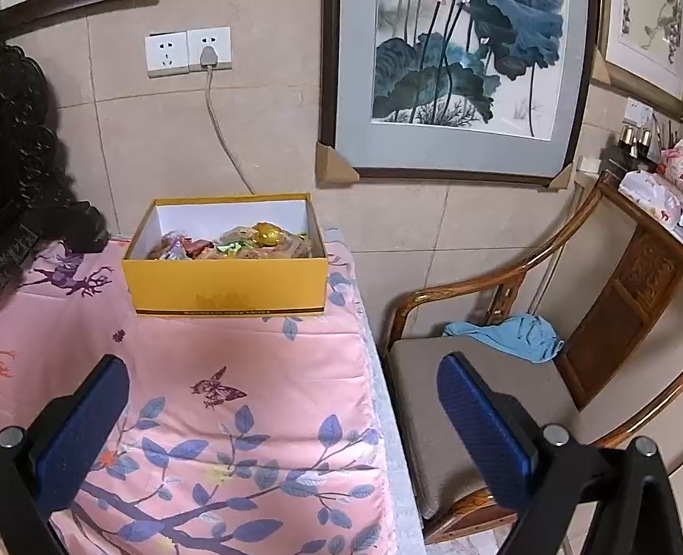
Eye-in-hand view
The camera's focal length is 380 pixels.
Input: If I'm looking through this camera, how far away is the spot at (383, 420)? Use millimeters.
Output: 478 mm
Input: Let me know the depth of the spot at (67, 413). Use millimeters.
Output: 70 mm
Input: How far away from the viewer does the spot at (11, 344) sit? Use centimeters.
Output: 45.7 cm
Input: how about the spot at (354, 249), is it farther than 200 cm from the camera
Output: No
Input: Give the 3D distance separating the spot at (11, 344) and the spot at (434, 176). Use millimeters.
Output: 915 mm
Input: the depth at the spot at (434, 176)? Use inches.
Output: 31.5 in
